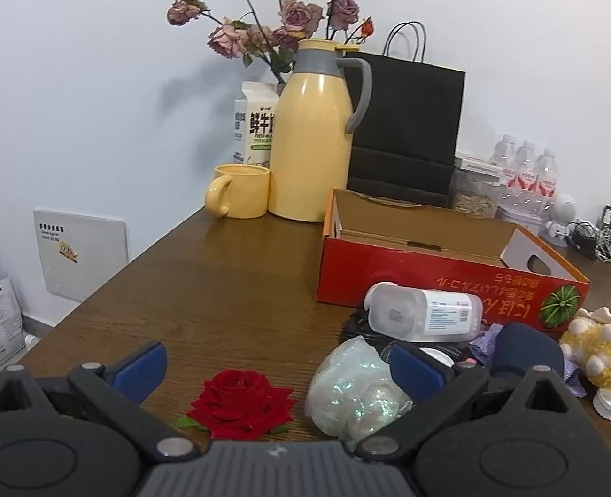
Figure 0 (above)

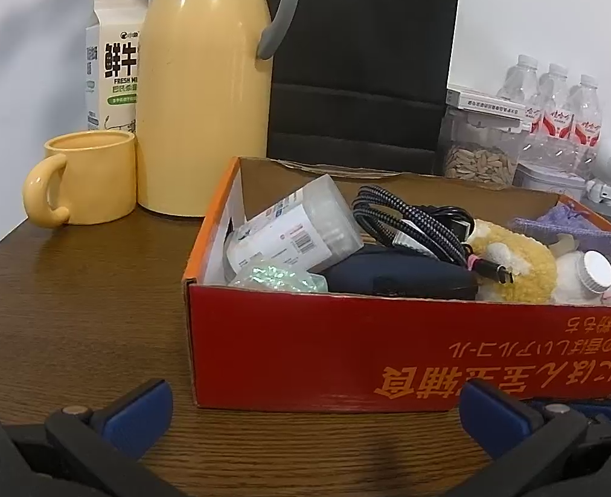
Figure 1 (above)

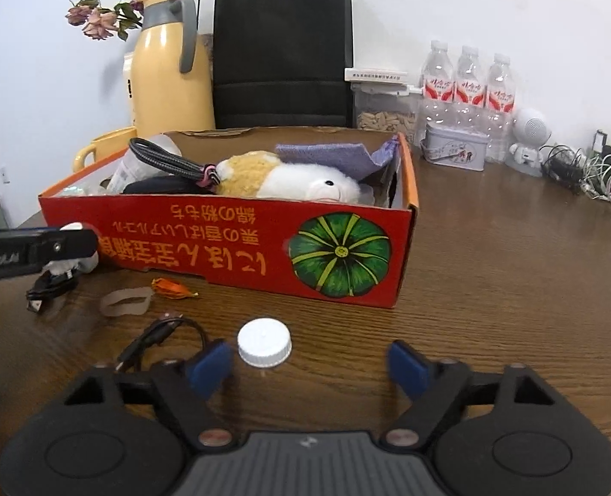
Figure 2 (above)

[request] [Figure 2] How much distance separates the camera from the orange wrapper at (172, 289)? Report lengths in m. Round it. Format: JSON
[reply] {"answer_m": 0.20}
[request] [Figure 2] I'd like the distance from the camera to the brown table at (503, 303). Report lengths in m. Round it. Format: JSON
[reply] {"answer_m": 0.20}
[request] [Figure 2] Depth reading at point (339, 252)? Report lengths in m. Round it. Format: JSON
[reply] {"answer_m": 0.18}
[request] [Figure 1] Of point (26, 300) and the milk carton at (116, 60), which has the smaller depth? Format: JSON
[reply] {"answer": "point (26, 300)"}
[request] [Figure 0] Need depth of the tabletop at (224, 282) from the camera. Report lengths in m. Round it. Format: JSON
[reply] {"answer_m": 0.37}
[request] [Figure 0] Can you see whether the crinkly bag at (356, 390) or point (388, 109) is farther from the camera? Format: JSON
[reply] {"answer": "point (388, 109)"}
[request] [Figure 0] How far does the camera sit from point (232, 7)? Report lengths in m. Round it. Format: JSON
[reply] {"answer_m": 0.69}
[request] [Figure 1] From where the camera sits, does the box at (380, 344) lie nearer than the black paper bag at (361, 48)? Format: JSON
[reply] {"answer": true}
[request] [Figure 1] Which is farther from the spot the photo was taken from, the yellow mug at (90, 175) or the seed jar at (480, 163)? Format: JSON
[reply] {"answer": "seed jar"}
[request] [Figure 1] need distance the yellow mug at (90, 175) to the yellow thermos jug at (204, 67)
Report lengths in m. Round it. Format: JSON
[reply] {"answer_m": 0.14}
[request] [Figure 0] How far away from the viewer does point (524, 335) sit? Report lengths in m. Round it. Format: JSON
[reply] {"answer_m": 0.25}
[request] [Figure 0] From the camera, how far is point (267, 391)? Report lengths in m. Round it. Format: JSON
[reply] {"answer_m": 0.19}
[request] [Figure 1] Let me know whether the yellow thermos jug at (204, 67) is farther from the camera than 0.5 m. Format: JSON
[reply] {"answer": false}
